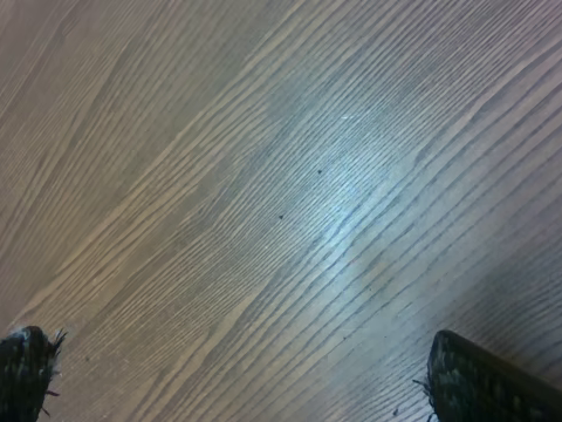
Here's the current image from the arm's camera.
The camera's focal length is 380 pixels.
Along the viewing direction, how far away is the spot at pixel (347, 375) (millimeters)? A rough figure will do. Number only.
311
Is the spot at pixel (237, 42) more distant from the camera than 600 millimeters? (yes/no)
No
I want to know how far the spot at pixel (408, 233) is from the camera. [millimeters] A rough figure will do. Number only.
299
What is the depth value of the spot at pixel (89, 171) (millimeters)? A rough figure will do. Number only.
402
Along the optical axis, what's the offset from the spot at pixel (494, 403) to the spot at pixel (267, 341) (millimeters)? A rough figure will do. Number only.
258
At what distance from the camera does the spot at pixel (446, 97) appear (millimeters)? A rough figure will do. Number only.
293
